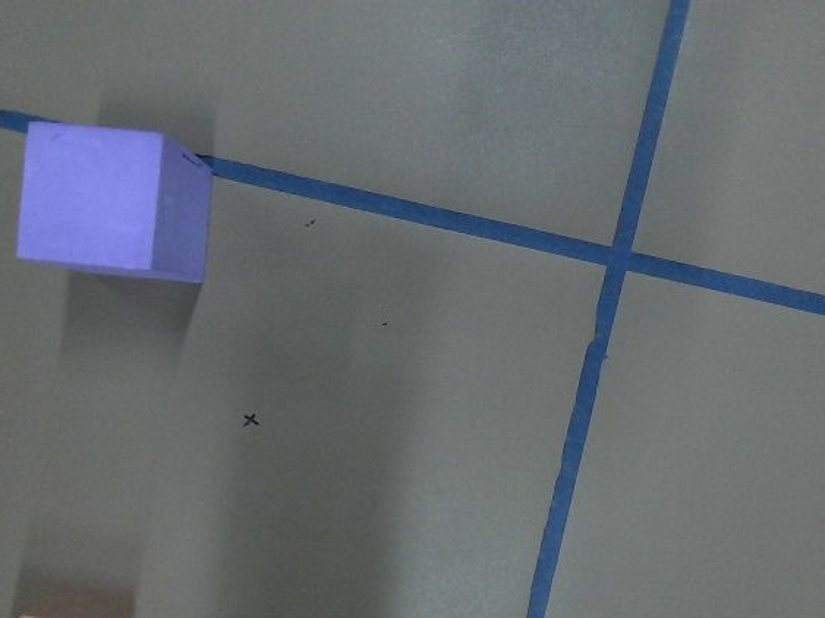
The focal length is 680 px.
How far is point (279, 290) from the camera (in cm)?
35.0
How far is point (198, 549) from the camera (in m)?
0.351
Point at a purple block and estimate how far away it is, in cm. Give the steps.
Position in the image: (116, 198)
Edges: (109, 272), (122, 129)
Size in pixels = √((122 − 109)² + (272 − 129)²) = 144 px
Real size ≈ 6.2 cm
Depth = focal length × real size / size in pixels = 680 × 6.2 / 144 = 29.3 cm
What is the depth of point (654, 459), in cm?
35.1
